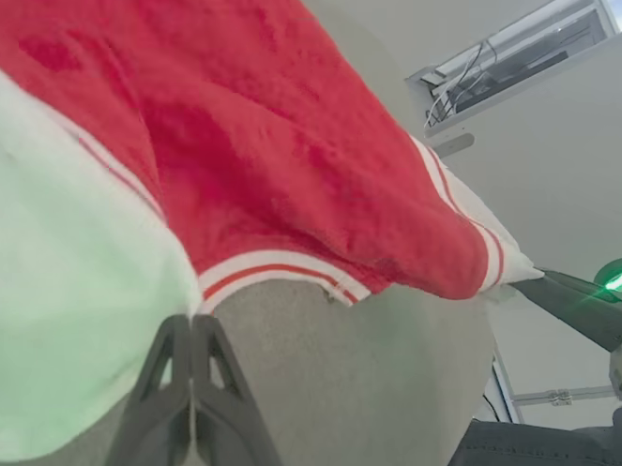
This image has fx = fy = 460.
The depth of the spot at pixel x=157, y=134 is 0.18 m.
Of the pair the spot at pixel x=150, y=70 and the spot at pixel x=7, y=46, the one farther out is the spot at pixel x=150, y=70.
The photo places the spot at pixel x=56, y=56 at a depth of 0.15 m.
The spot at pixel x=80, y=65 is at a depth of 0.15 m.
The segment joining the spot at pixel x=150, y=70 and the spot at pixel x=56, y=56 has a length of 0.04 m.
distance from the spot at pixel x=157, y=134 to the spot at pixel x=7, y=46 is roughly 0.06 m
